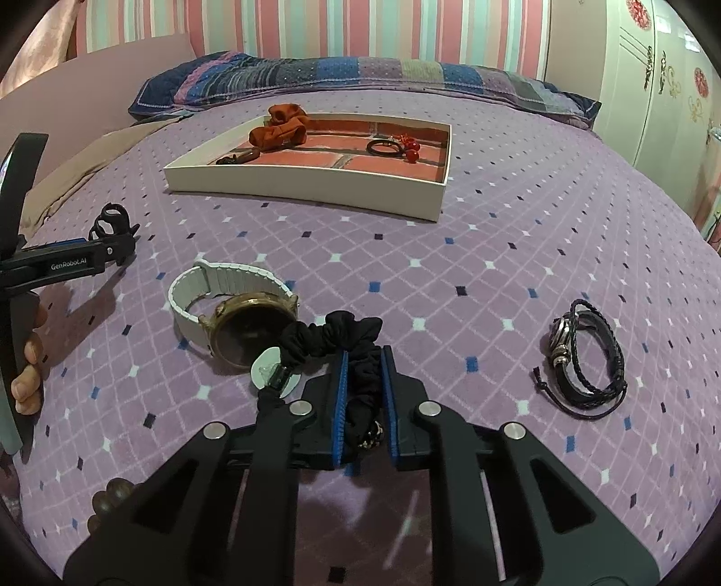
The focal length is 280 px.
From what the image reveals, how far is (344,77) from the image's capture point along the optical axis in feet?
2.72

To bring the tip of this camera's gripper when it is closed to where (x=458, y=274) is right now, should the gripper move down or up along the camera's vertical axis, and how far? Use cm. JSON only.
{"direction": "up", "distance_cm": 4.5}

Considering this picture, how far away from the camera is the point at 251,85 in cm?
84.1

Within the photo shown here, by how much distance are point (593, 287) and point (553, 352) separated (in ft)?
0.33

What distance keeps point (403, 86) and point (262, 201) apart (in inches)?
36.27

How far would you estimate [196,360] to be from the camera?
0.13 m

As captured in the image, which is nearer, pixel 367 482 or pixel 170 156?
pixel 367 482

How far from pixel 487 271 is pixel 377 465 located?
0.459 ft

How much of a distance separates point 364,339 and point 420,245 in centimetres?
10.1

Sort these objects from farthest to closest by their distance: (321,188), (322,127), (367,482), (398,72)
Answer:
1. (398,72)
2. (322,127)
3. (321,188)
4. (367,482)

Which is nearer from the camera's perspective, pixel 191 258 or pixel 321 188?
pixel 191 258

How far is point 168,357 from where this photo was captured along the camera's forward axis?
128mm

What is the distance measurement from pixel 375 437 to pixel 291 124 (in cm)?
38.1

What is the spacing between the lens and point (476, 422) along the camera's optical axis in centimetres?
10.7

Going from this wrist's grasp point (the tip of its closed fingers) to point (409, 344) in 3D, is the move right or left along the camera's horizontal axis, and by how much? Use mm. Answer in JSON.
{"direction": "right", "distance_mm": 24}

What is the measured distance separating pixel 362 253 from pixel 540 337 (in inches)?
5.01

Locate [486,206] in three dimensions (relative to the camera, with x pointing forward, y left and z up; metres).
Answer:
(0.244, -0.123, 0.078)

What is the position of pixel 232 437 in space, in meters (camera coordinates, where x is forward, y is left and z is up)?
(0.061, 0.034, -0.040)

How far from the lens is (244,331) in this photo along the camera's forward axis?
0.383 feet

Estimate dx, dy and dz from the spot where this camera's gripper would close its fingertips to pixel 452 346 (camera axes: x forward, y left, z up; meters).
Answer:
(0.007, -0.047, 0.006)

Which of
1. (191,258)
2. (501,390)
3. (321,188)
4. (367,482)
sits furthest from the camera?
(321,188)

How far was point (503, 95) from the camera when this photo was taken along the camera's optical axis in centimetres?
82.1

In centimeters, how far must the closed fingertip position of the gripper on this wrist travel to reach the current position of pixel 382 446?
4.1

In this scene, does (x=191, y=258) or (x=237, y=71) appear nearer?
(x=191, y=258)

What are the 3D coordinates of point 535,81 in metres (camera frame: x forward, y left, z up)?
(0.986, -0.966, 1.135)

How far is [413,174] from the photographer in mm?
284

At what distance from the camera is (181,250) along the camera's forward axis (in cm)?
19.4
